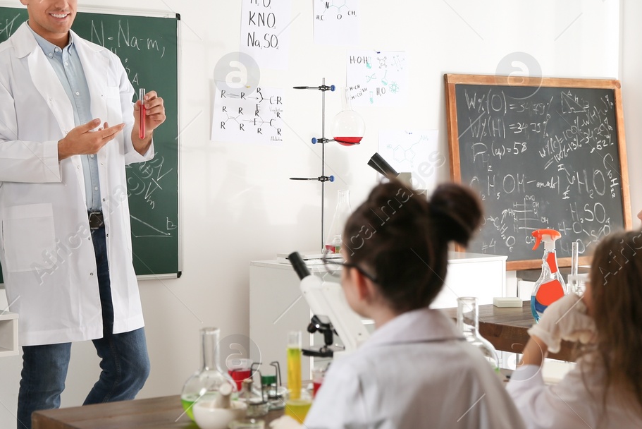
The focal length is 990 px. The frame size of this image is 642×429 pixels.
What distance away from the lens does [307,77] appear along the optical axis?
13.6 ft

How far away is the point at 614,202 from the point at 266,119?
2056mm

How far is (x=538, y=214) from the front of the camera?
483cm

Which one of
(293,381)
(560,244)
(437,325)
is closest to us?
(437,325)

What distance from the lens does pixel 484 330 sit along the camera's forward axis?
9.62ft

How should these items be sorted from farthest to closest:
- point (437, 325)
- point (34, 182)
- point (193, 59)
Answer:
point (193, 59) > point (34, 182) > point (437, 325)

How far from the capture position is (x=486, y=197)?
15.4 ft

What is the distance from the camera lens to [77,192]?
3.22 metres

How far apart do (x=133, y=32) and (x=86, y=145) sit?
0.79 metres

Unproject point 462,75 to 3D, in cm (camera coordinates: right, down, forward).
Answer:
(66, -65, 459)

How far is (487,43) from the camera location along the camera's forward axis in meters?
4.71

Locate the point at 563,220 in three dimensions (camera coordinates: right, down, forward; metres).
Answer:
(1.22, 0.03, 4.91)

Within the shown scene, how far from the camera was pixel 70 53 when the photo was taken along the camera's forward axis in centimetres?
337

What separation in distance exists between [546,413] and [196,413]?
1.99ft

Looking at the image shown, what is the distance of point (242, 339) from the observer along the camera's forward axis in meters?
3.95

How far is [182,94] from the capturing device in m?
3.86

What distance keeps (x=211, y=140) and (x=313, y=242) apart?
2.07 ft

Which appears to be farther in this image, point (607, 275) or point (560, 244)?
point (560, 244)

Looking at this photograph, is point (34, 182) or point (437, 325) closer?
point (437, 325)

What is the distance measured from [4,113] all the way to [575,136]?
9.50ft

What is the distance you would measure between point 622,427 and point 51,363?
210 centimetres

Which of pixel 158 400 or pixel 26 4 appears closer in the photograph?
pixel 158 400

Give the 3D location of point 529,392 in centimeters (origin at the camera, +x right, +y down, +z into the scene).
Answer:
(37, 31, 172)
